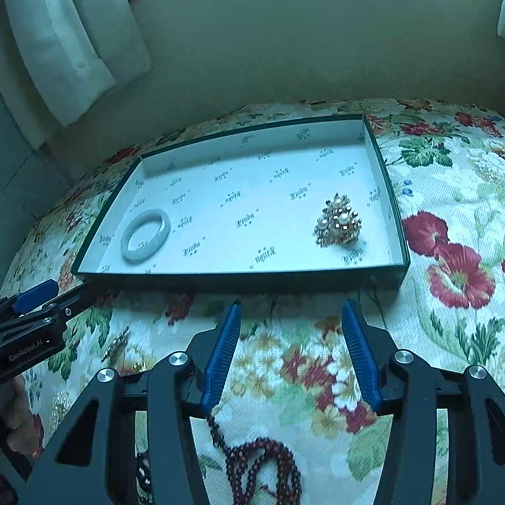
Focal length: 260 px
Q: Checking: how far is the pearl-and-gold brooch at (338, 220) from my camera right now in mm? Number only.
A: 204
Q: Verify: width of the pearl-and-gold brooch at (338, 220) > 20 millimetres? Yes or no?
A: yes
